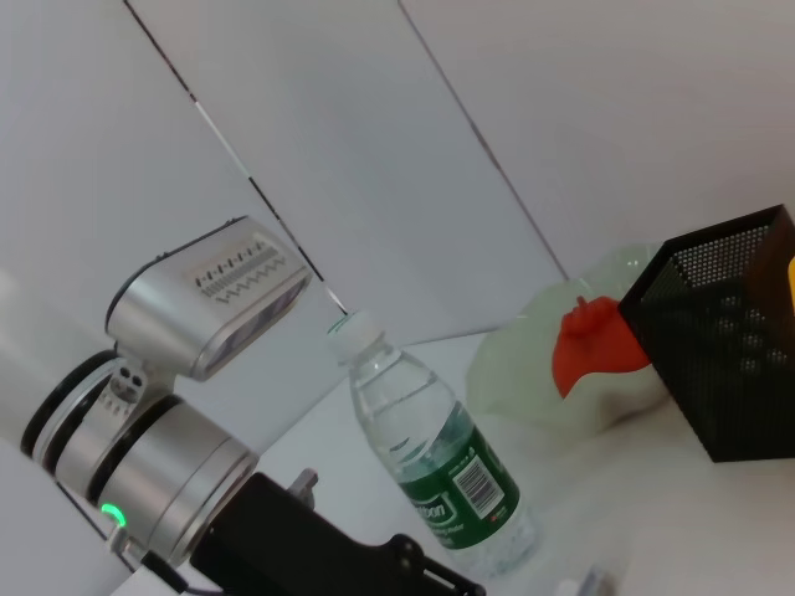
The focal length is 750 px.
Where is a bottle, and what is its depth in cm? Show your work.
Pixel: (434, 463)
Opposite edges: (341, 320), (514, 564)
Span in the image = √((514 − 341)² + (564 − 320)²) = 299 px
Actual span ≈ 17.9 cm
Distance = focal length × actual span / span in the image = 750 × 17.9 / 299 = 44.9 cm
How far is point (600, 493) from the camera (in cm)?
46.6
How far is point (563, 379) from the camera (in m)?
0.524
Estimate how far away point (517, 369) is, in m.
0.621
